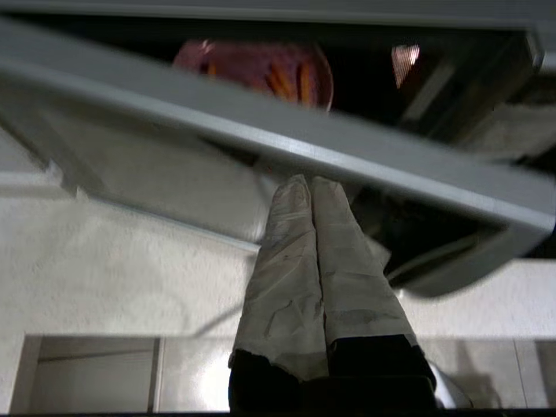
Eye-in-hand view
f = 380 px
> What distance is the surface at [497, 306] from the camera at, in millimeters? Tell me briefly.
The surface at [497, 306] sits 478 mm from the camera.
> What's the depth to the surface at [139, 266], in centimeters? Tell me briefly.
Along the camera's viewing axis, the surface at [139, 266] is 43.7 cm out.
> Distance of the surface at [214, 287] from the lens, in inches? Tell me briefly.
The distance from the camera to the surface at [214, 287] is 17.3 in.
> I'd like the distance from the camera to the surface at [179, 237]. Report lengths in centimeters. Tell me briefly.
The surface at [179, 237] has a depth from the camera of 44.5 cm.
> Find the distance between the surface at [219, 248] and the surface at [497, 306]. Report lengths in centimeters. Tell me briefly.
The Euclidean distance from the surface at [219, 248] to the surface at [497, 306] measures 35.6 cm.
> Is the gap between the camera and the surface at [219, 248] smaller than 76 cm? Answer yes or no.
Yes
